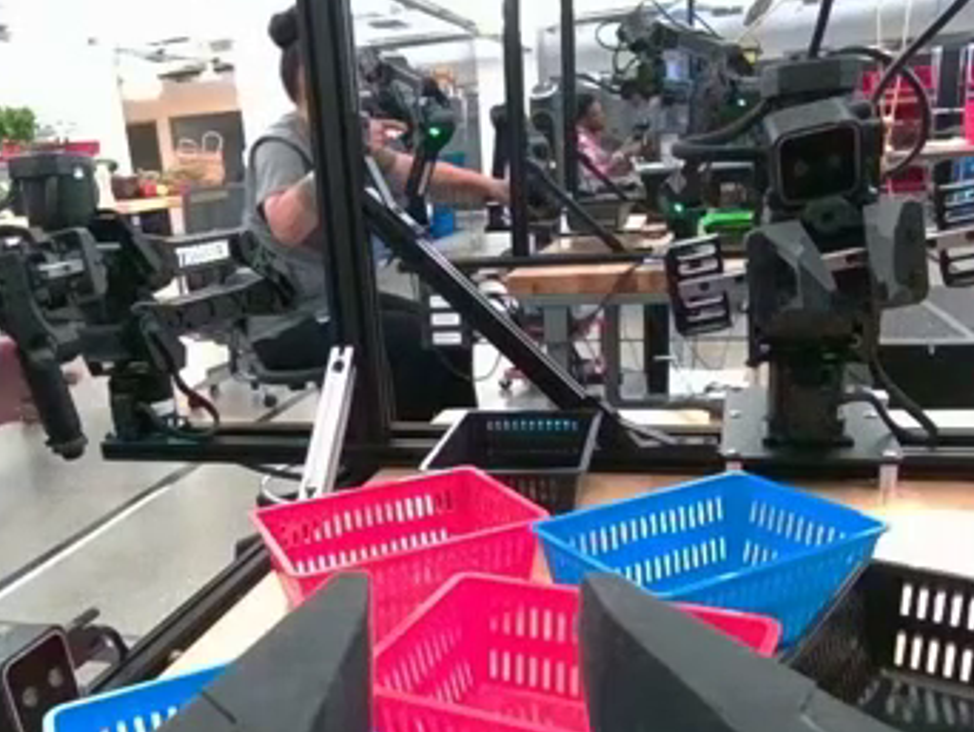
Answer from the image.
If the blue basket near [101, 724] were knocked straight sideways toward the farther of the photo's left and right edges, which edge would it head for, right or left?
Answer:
right
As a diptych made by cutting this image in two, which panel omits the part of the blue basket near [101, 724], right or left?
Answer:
right
